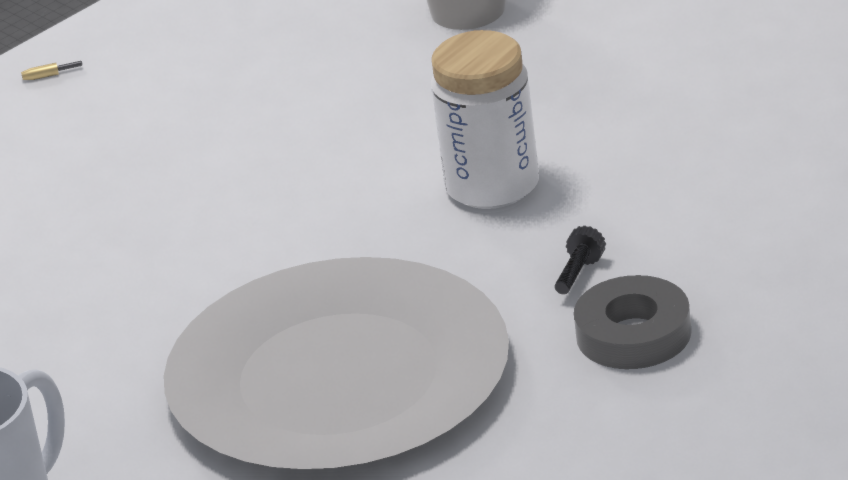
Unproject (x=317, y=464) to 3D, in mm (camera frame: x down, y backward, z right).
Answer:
(131, -1914, -62)

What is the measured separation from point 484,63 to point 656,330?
22.4cm

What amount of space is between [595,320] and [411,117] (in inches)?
11.89

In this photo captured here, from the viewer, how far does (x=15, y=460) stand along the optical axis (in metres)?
1.843

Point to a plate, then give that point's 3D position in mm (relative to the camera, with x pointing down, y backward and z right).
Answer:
(336,363), at (76, -2010, -54)

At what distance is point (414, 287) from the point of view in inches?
80.84

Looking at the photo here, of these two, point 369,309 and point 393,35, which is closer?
point 369,309

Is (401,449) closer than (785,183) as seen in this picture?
Yes

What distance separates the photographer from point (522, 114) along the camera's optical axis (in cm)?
210.3

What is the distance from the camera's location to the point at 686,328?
6.517 feet

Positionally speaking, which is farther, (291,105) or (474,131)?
(291,105)

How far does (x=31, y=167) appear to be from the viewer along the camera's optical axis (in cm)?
224.1

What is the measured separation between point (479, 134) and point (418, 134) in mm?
129

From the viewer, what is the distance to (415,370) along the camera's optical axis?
1.995 metres

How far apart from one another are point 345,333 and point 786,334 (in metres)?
0.273

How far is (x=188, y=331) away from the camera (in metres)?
2.037

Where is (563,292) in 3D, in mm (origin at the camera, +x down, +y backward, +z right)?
(33, -2035, 87)

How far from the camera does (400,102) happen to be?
2.255 m
